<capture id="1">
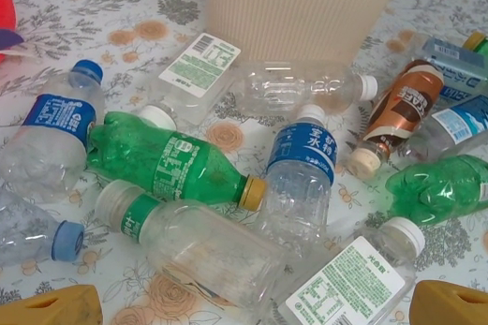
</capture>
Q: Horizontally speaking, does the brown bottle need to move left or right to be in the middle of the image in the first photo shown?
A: Left.
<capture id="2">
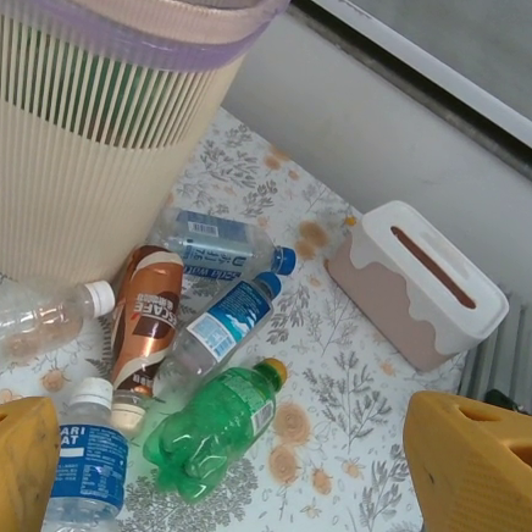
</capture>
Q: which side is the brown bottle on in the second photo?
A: Left.
